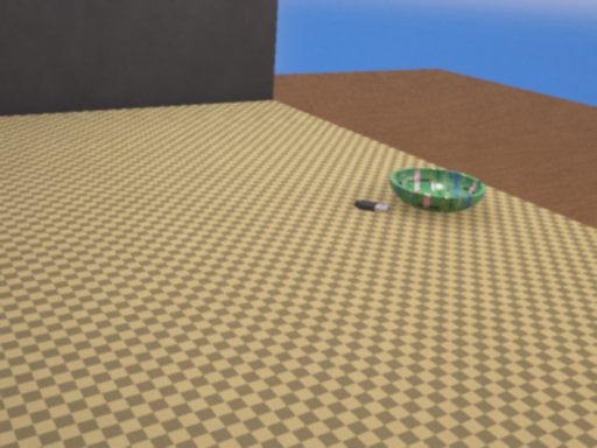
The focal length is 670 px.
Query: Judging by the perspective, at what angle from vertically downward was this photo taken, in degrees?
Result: about 68 degrees
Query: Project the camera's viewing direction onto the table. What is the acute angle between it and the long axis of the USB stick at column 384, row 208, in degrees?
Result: about 70 degrees
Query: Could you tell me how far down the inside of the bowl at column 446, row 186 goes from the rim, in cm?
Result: about 1.9 centimetres
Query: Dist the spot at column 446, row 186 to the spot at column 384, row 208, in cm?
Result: about 10.3 centimetres
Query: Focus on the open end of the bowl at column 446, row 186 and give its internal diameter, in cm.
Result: about 8.9 centimetres
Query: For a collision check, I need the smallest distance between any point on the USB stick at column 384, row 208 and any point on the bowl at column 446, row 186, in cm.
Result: about 1.4 centimetres
